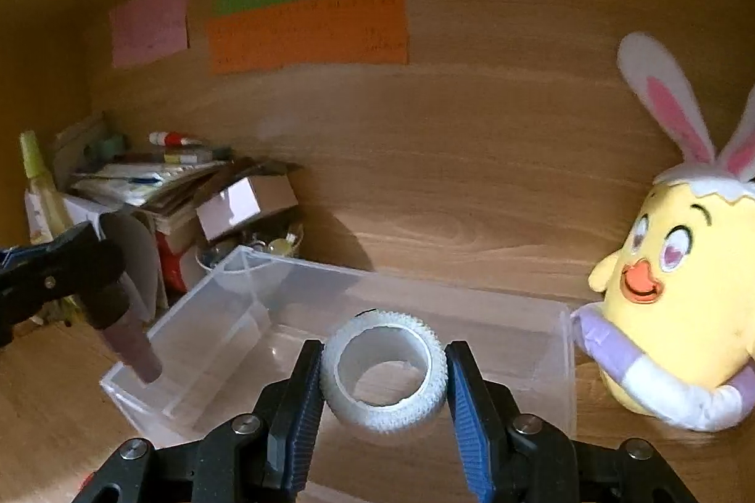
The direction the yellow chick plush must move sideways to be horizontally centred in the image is left.
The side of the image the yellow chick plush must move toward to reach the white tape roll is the left.
